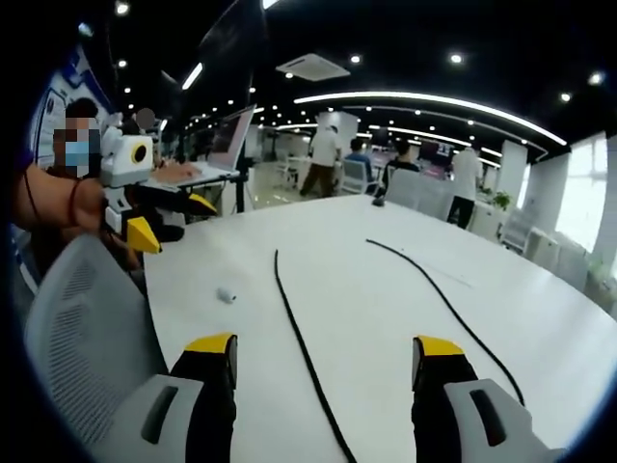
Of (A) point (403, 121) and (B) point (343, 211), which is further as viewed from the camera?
(A) point (403, 121)

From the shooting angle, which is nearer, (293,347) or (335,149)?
(293,347)

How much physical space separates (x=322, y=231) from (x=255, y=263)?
25.8 cm

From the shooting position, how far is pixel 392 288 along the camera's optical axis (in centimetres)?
38.8

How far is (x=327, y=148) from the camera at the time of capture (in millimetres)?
3522

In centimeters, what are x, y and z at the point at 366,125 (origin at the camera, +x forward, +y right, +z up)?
(518.8, 143.5, 335.3)

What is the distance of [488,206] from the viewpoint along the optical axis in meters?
2.28

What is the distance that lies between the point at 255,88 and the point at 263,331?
536.5cm

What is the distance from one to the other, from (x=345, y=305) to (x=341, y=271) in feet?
0.35

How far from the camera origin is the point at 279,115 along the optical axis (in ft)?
16.96

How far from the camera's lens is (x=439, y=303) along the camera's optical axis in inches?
13.69

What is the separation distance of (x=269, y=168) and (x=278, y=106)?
1.98 m

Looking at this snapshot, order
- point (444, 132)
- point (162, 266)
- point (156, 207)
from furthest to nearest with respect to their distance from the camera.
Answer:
point (444, 132) → point (162, 266) → point (156, 207)

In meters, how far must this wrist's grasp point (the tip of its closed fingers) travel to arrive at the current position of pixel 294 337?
0.16

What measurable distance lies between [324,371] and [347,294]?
0.544 ft

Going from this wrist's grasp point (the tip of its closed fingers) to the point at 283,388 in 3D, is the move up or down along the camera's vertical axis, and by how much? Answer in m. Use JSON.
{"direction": "down", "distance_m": 0.106}

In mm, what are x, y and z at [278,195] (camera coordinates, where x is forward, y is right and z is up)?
(4184, -830, 957)

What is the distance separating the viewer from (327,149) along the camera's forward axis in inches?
138.80

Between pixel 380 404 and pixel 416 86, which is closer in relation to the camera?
pixel 380 404

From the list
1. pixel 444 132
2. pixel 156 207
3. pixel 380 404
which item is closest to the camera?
pixel 380 404

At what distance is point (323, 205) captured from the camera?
88.9 centimetres

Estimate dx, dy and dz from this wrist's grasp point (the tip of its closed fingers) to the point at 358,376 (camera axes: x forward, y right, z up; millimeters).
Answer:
(84, 46, -106)

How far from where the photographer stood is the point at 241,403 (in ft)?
0.52

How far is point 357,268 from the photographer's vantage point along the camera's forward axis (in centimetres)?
44.6

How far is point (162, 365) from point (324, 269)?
351 millimetres

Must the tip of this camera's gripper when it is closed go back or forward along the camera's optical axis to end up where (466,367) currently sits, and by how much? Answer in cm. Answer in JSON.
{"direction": "back", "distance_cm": 6.6}

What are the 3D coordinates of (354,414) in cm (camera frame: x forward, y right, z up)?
(16.1, 4.0, -18.9)
